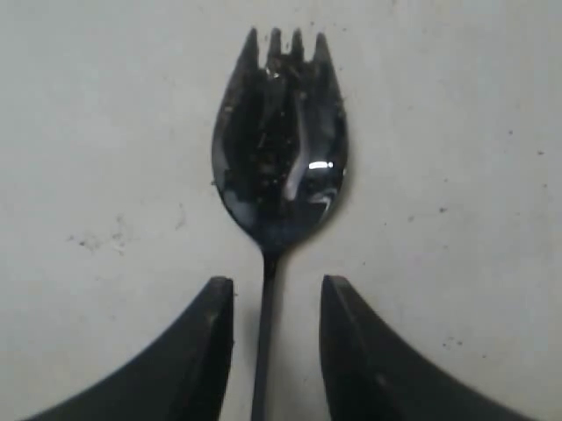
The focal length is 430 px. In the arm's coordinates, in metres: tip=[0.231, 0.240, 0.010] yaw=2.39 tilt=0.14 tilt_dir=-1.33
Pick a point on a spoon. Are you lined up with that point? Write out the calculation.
Spoon: at (279, 136)
Where the gripper would land: (285, 272)
Error right in the image: about -0.003 m
Error up in the image: about 0.045 m
Image right, in the arm's axes = (cos(yaw), sin(yaw)) = (cos(2.39), sin(2.39)) = (-0.731, 0.683)
Image up, in the arm's axes = (-sin(yaw), cos(yaw)) = (-0.683, -0.731)
Move = error right * image right + error up * image up = -0.003 * (-0.731, 0.683) + 0.045 * (-0.683, -0.731) = (-0.029, -0.035) m
New position = tip + move = (0.231, 0.240) + (-0.029, -0.035) = (0.202, 0.205) m
Length of the move = sqrt((-0.029)^2 + (-0.035)^2) = 0.045 m
Lined up (within 0.02 m)? 0.045 >= 0.02, so no
